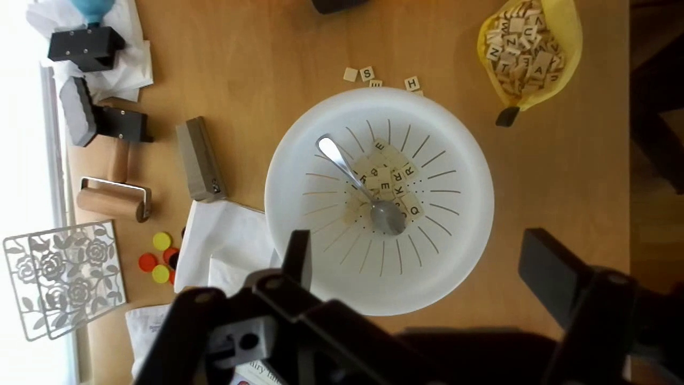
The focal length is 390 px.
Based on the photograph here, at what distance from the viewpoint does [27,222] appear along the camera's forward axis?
2.251ft

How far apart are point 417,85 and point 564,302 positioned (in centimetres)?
49.5

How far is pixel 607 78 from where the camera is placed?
532mm

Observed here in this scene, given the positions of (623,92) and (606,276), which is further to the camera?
(623,92)

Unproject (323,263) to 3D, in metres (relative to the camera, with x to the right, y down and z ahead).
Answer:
(-0.031, 0.096, 0.547)

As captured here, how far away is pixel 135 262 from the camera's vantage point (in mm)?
710

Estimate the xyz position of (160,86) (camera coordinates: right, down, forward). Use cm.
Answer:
(-31.3, -18.4, 66.4)

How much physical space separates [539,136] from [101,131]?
0.680 m

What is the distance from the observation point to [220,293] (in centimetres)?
11.1

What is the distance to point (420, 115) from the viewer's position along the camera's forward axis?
44.7 cm

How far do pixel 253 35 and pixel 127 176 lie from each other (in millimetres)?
332

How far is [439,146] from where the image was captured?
50.9 cm

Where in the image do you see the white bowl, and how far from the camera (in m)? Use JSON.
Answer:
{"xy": [459, 235], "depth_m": 0.496}

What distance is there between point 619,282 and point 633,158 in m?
1.271

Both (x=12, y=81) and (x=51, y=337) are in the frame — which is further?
(x=12, y=81)

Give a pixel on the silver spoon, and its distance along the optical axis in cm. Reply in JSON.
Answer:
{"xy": [387, 216], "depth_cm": 57.0}

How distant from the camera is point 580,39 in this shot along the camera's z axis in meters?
0.499

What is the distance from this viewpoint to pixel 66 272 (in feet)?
2.013
